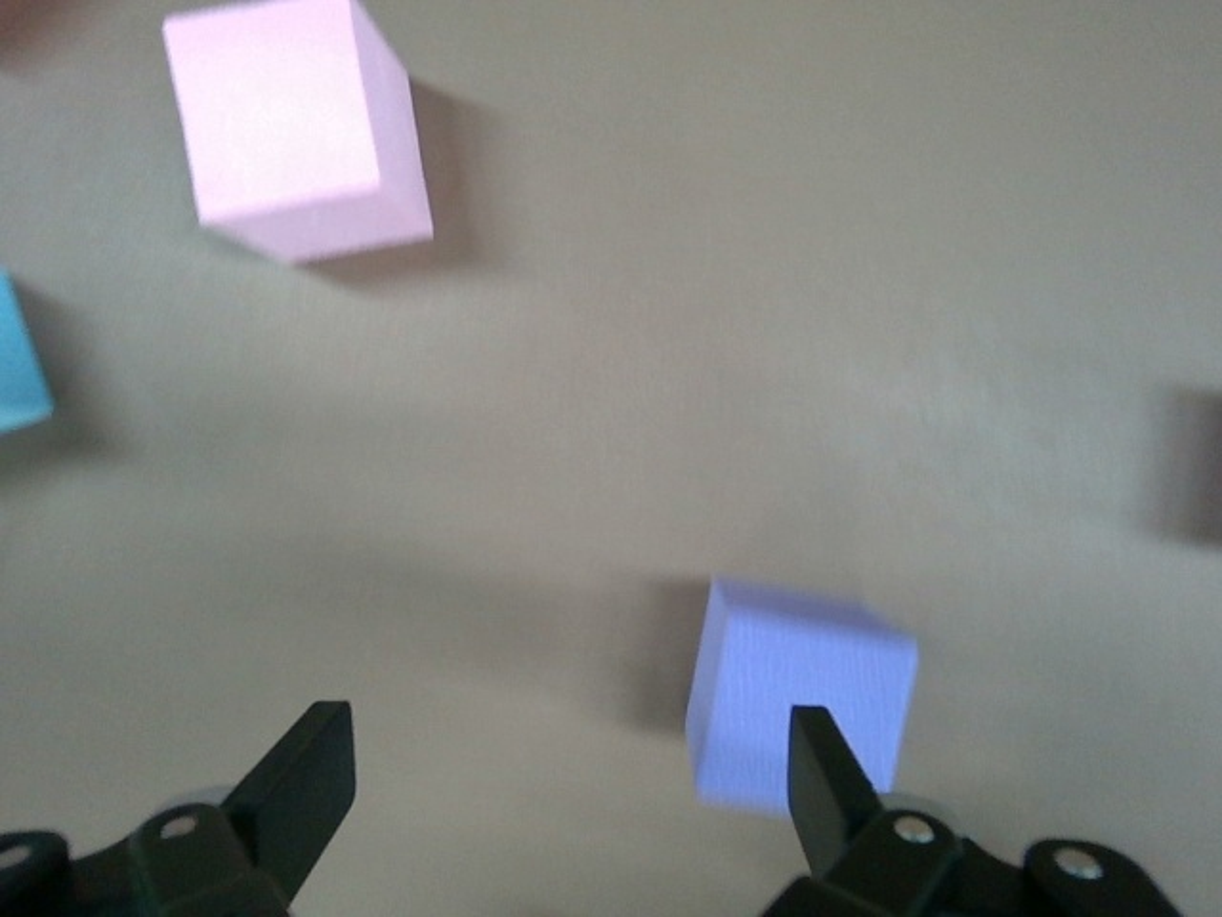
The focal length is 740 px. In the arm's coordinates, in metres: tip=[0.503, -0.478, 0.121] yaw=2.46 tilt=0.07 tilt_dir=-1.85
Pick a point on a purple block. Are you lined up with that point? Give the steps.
Purple block: pixel (778, 648)
Where the gripper would land: (600, 618)
Error right in the picture ≈ 0.059 m
Error up in the picture ≈ 0.003 m
Picture right, in the arm's axes = (cos(yaw), sin(yaw)) = (cos(2.46), sin(2.46)) = (-0.777, 0.630)
Picture up, in the arm's axes = (-sin(yaw), cos(yaw)) = (-0.630, -0.777)
Move = error right × picture right + error up × picture up = 0.059 × (-0.777, 0.630) + 0.003 × (-0.630, -0.777) = (-0.048, 0.035) m
New position = tip + move = (0.503, -0.478) + (-0.048, 0.035) = (0.455, -0.443) m
Length of the move = √((-0.048)² + 0.035²) = 0.059 m
Lined up (within 0.02 m)? 0.059 ≥ 0.02, so no
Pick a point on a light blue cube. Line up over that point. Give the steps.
Light blue cube: pixel (27, 402)
Where the gripper would land: (600, 618)
Error right in the picture ≈ -0.217 m
Error up in the picture ≈ 0.089 m
Picture right, in the arm's axes = (cos(yaw), sin(yaw)) = (cos(2.46), sin(2.46)) = (-0.777, 0.630)
Picture up, in the arm's axes = (-sin(yaw), cos(yaw)) = (-0.630, -0.777)
Move = error right × picture right + error up × picture up = -0.217 × (-0.777, 0.630) + 0.089 × (-0.630, -0.777) = (0.113, -0.206) m
New position = tip + move = (0.503, -0.478) + (0.113, -0.206) = (0.616, -0.684) m
Length of the move = √(0.113² + (-0.206)²) = 0.235 m
Lined up to begin with (within 0.02 m)? 0.235 ≥ 0.02, so no
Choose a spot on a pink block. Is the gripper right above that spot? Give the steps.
Pink block: pixel (291, 86)
Where the gripper would land: (600, 618)
Error right in the picture ≈ -0.088 m
Error up in the picture ≈ 0.180 m
Picture right, in the arm's axes = (cos(yaw), sin(yaw)) = (cos(2.46), sin(2.46)) = (-0.777, 0.630)
Picture up, in the arm's axes = (-sin(yaw), cos(yaw)) = (-0.630, -0.777)
Move = error right × picture right + error up × picture up = -0.088 × (-0.777, 0.630) + 0.180 × (-0.630, -0.777) = (-0.045, -0.195) m
New position = tip + move = (0.503, -0.478) + (-0.045, -0.195) = (0.458, -0.673) m
Length of the move = √((-0.045)² + (-0.195)²) = 0.200 m
Lined up (within 0.02 m)? 0.200 ≥ 0.02, so no
